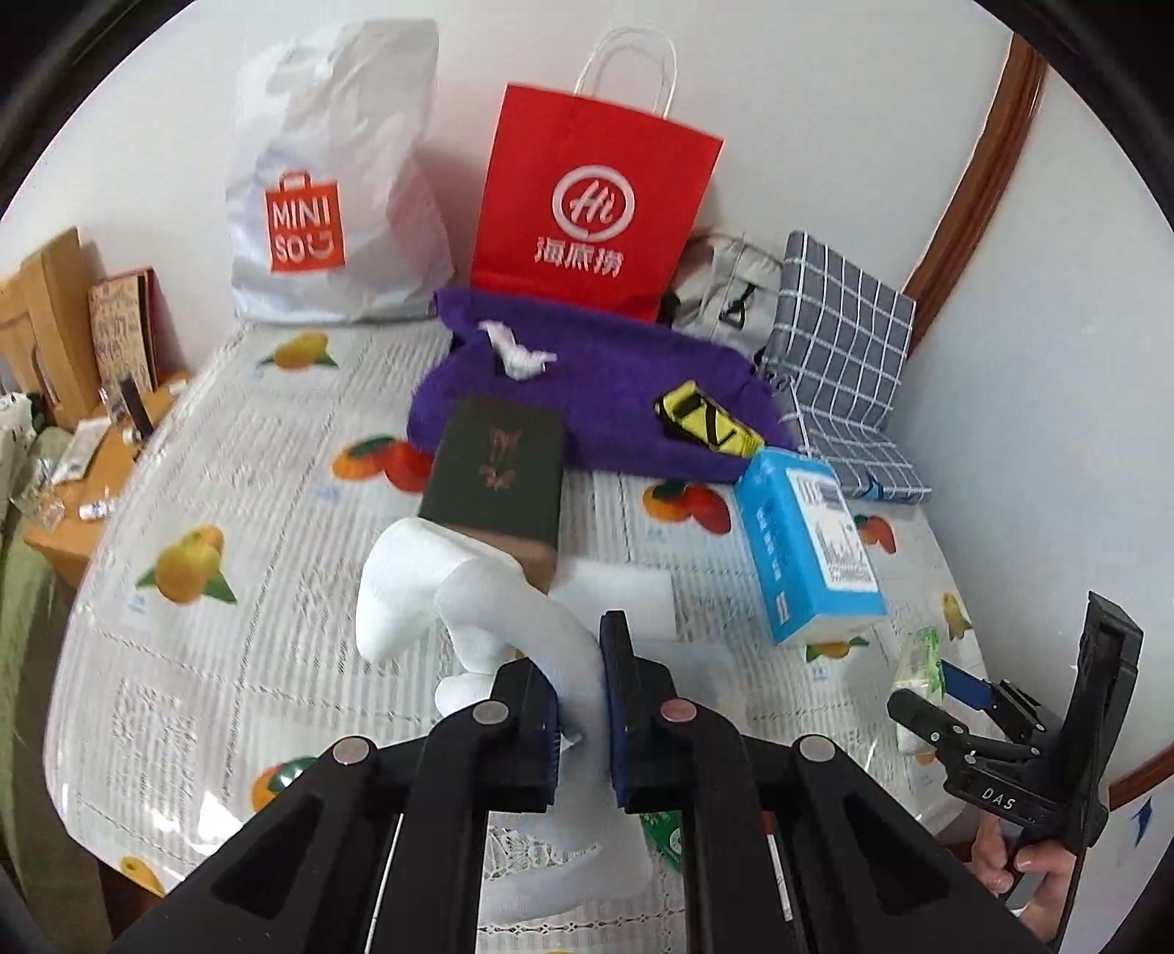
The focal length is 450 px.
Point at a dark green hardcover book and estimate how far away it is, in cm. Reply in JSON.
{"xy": [495, 485], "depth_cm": 25.3}
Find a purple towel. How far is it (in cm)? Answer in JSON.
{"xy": [605, 382], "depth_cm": 44.4}
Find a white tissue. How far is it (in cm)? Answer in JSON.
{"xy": [523, 362], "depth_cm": 39.2}
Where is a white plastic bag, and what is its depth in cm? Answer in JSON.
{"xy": [336, 230], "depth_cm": 30.0}
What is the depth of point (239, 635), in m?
0.209
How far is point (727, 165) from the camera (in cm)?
44.7
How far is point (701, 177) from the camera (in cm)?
36.9
